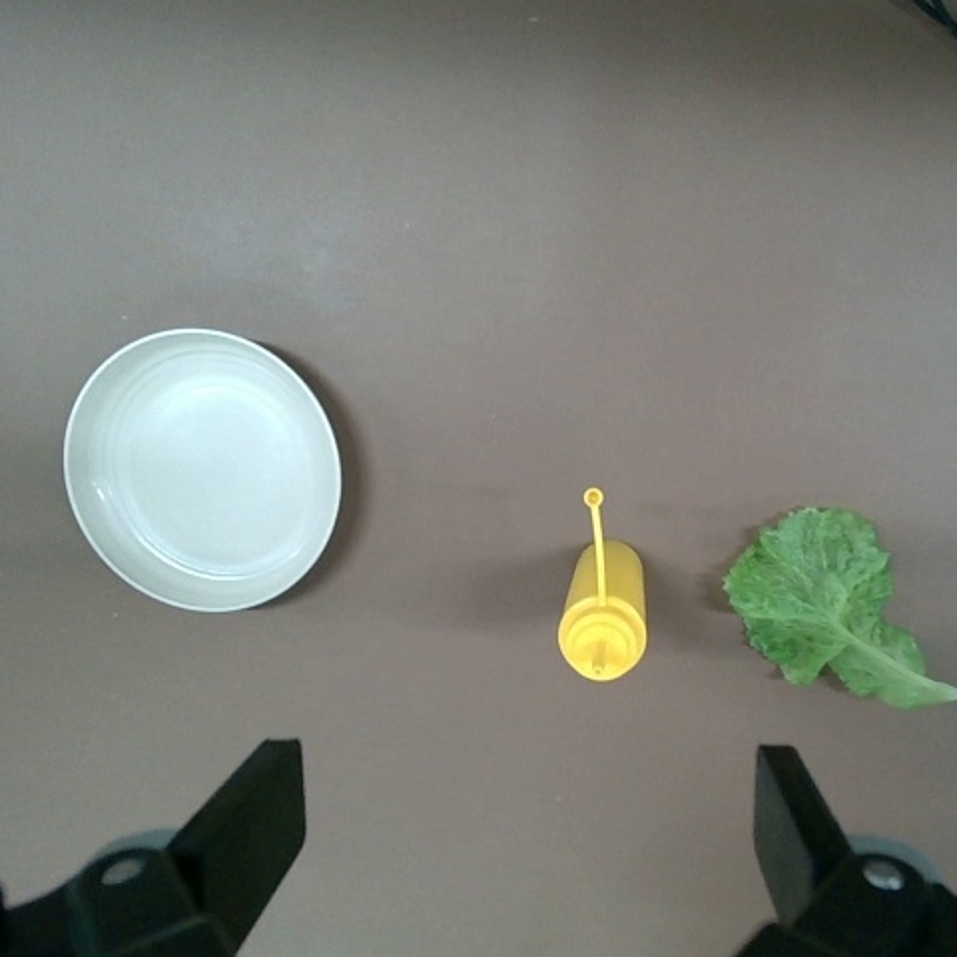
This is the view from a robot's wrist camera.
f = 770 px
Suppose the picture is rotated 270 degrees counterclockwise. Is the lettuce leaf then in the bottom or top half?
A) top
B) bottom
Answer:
B) bottom
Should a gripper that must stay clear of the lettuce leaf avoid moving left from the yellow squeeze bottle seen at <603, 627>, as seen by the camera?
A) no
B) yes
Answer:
A) no
